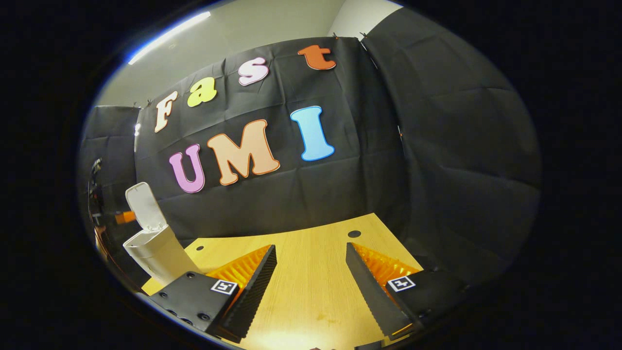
- the pale wooden counter at (311, 287) distance from lens: 38.6 centimeters
- depth to the surface at (326, 151): 74.7 centimeters
- point-to-point distance the surface at (240, 223)–the pale wooden counter at (311, 287): 60.5 centimeters
- the surface at (260, 195)–the surface at (326, 151) distance: 41.3 centimeters
- the surface at (331, 114) depth (from camera): 71.4 centimeters
- distance from camera to the surface at (256, 176): 77.6 centimeters
